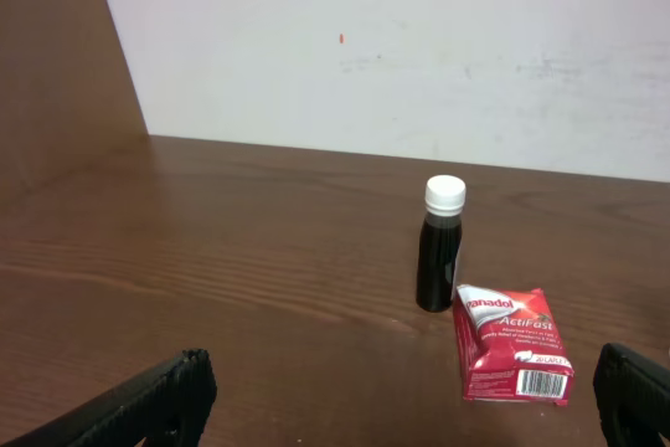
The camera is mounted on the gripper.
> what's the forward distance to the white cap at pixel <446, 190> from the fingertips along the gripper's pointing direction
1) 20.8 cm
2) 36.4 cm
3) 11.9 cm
1) 20.8 cm
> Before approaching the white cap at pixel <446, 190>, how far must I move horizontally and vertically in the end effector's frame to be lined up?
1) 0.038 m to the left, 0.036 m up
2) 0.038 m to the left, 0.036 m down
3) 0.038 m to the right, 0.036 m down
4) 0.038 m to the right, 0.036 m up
3) 0.038 m to the right, 0.036 m down
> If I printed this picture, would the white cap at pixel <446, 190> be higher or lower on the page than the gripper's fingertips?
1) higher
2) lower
1) higher
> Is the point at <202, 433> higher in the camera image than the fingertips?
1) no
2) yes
1) no
